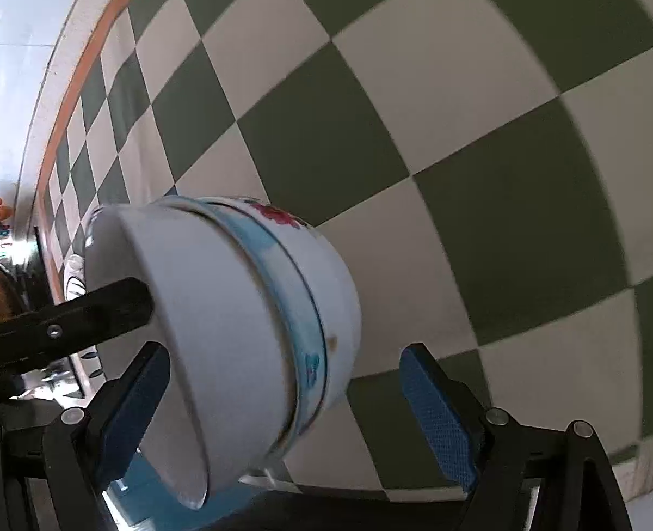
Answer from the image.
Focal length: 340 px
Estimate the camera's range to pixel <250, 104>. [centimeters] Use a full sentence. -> From the lens, pixel <250, 104> is about 18.1 centimeters away.
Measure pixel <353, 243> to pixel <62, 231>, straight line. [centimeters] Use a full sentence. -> The distance from pixel <353, 243> to pixel <62, 231> is 52.5 centimeters.
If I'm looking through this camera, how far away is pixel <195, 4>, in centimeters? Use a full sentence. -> Along the camera's viewing axis, pixel <195, 4> is 18.8 centimeters out.
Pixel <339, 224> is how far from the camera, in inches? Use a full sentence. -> The distance between the lens and pixel <339, 224> is 6.5 inches.
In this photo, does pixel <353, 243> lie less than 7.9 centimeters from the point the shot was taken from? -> no
